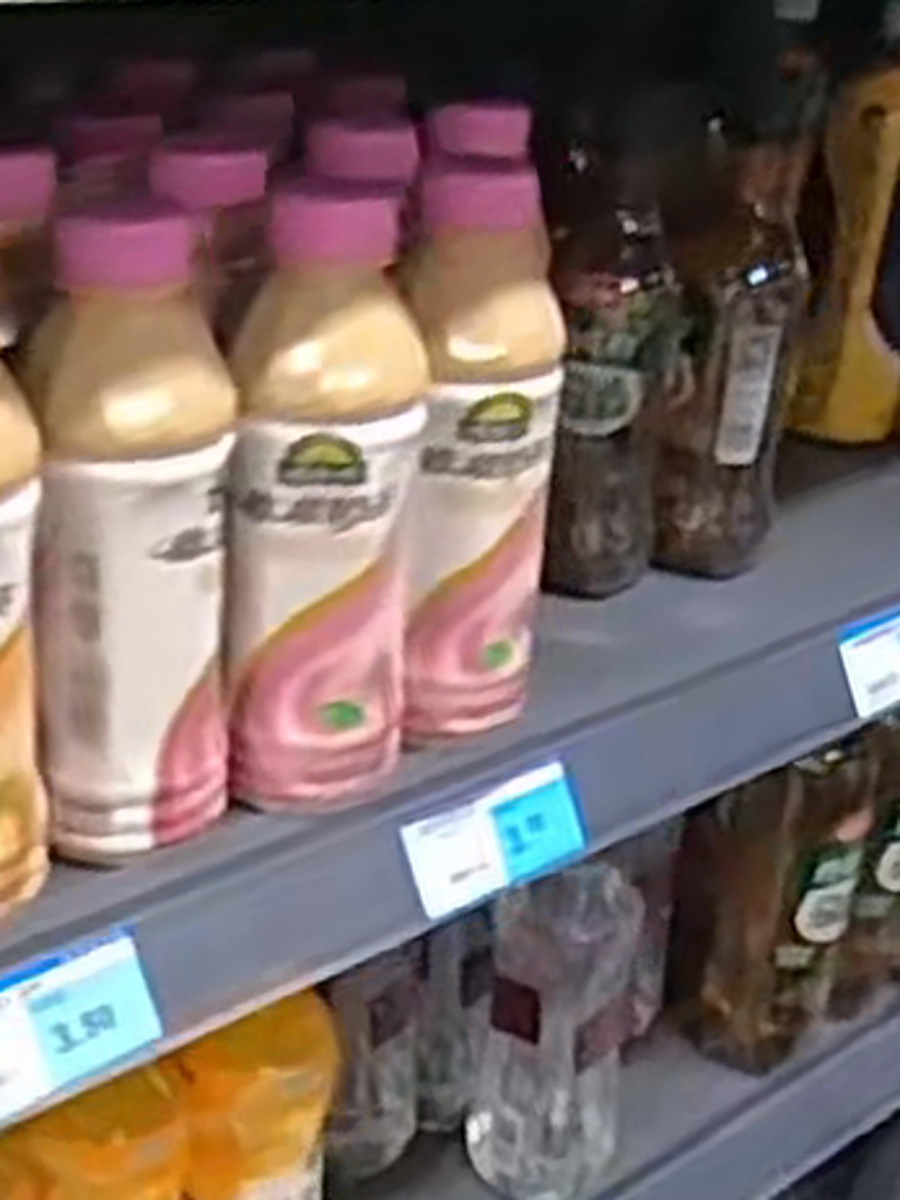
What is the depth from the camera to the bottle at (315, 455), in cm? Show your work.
Opposite edges: (323, 177), (315, 807)
True size across the view ≈ 20.0 cm
Size in pixels = √((323 - 315)² + (807 - 177)²) = 630 px
Focal length ≈ 1820 px
Distance = focal length × true size / size in pixels = 1820 × 20.0 / 630 = 57.8 cm
